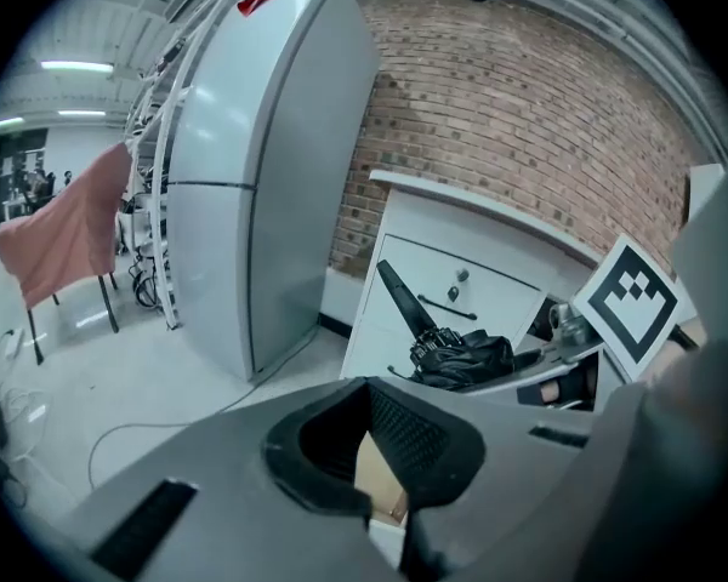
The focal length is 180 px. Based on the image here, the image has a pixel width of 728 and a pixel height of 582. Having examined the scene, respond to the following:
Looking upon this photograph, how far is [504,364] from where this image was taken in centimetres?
14.4

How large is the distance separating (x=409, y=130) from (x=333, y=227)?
1.895ft

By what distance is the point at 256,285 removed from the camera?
504 mm

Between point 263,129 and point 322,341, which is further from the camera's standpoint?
point 322,341

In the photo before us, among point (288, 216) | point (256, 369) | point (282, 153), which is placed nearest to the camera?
point (282, 153)

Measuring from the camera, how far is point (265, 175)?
14.82 inches

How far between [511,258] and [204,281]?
0.772 metres

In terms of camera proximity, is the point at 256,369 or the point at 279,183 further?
the point at 256,369

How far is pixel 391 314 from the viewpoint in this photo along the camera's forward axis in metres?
0.368

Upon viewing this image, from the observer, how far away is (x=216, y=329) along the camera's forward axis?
52.8cm

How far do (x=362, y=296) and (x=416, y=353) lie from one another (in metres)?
0.204

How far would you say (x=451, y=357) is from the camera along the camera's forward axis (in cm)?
15.6

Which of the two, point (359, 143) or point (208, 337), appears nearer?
point (208, 337)

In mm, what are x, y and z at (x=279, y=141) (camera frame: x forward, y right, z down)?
(363, -213, -381)

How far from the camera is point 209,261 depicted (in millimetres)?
428

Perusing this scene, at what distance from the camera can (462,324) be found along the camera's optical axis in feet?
1.049

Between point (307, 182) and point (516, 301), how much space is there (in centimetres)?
64.7

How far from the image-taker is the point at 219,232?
38.2cm

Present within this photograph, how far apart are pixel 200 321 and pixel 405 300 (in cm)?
75.9

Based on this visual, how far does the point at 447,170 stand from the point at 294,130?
62.4cm

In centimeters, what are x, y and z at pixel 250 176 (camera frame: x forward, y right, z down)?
(33.6, -25.7, -26.1)

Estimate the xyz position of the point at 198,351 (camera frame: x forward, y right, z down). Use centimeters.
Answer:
(63.7, -74.3, 27.4)

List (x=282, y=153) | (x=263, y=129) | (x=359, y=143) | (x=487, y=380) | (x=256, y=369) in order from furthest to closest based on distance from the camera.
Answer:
(x=359, y=143)
(x=256, y=369)
(x=282, y=153)
(x=263, y=129)
(x=487, y=380)
